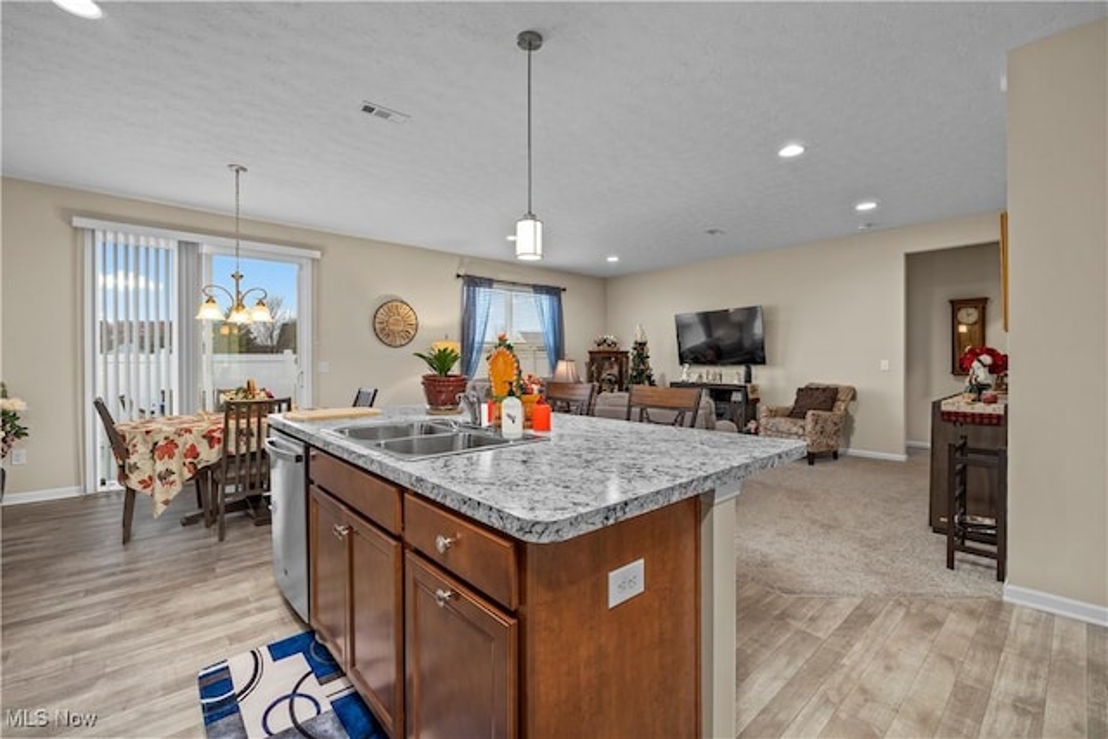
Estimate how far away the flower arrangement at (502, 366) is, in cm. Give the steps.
Opposite edges: (498, 336), (508, 394)
Real span ≈ 22.5 cm
Span in the image = √((508 - 498)² + (394 - 336)²) = 59 px
Focal length ≈ 500 px
Depth = focal length · real span / span in the image = 500 · 22.5 / 59 = 190.7 cm
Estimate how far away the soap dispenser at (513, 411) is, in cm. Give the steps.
Opposite edges: (511, 382), (511, 439)
Real span ≈ 20.9 cm
Span in the image = 439 - 382 = 57 px
Depth = focal length · real span / span in the image = 500 · 20.9 / 57 = 183.3 cm
